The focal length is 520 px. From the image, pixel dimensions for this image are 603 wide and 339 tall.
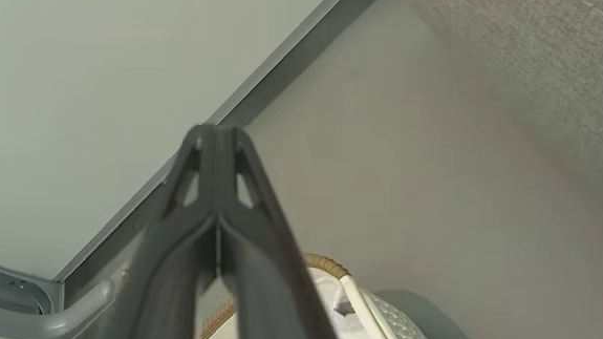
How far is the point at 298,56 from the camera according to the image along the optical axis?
31.40 inches

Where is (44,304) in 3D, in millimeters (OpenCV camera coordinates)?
(-445, 241, 868)

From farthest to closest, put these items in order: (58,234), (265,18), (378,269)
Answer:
(58,234), (265,18), (378,269)

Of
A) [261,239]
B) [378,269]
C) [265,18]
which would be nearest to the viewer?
[261,239]

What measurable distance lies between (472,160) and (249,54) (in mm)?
313

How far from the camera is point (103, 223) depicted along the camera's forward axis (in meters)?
0.83

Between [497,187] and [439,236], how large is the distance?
7.3 centimetres

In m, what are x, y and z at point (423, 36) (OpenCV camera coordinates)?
(0.149, -0.165, 0.657)

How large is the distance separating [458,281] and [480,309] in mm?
30

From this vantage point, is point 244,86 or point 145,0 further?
point 244,86

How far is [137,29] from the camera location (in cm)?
61.5

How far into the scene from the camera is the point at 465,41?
0.985 ft

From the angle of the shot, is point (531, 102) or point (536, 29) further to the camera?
point (531, 102)

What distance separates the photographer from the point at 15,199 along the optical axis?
736mm

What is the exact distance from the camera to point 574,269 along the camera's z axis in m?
0.48

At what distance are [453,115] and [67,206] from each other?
574 millimetres

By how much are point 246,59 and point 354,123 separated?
17.1 centimetres

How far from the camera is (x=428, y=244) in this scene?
563mm

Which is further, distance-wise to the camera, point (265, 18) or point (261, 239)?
point (265, 18)

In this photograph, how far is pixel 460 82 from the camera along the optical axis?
60.2 cm

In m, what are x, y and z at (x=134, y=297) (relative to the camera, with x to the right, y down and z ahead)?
(-0.021, 0.016, 0.065)

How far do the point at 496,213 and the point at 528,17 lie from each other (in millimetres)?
331

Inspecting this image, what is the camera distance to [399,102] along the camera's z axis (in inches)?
25.40
